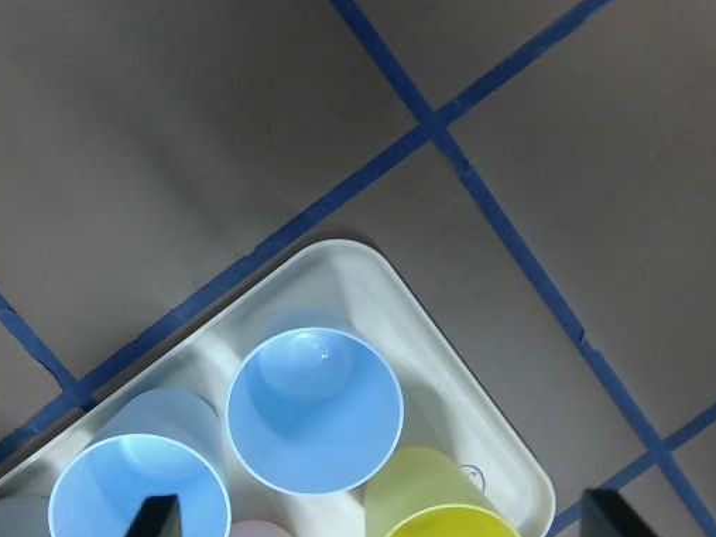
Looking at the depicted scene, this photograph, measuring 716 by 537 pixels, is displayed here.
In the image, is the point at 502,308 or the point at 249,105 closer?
the point at 249,105

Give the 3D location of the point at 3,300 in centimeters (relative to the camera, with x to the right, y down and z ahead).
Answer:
(-18.7, 1.7, 33.6)

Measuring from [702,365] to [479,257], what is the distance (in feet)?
0.498

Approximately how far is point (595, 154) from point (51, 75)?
0.945ft

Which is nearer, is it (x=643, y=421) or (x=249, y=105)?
(x=249, y=105)

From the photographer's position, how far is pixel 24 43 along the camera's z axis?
31.8cm

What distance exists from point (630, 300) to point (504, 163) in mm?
109

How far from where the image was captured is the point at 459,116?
35.2cm

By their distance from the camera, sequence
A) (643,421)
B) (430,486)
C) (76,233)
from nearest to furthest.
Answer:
(430,486)
(76,233)
(643,421)

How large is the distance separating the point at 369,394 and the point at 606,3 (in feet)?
0.785

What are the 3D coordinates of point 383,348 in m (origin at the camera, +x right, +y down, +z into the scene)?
(0.014, 0.044, 0.366)

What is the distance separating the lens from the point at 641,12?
1.164 ft

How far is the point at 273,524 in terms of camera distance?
0.370 m

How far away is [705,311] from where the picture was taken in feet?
1.277

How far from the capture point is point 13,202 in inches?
12.95

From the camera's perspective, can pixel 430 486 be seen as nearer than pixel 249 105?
Yes

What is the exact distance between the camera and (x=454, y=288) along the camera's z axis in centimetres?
36.8

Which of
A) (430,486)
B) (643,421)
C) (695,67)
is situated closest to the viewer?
(430,486)

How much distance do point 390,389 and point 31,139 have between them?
8.60 inches

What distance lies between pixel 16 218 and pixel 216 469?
0.169 m

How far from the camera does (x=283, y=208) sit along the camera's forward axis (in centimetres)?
34.8

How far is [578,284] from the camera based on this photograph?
0.377 metres

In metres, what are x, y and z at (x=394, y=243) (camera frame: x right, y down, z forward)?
(0.020, -0.014, 0.359)
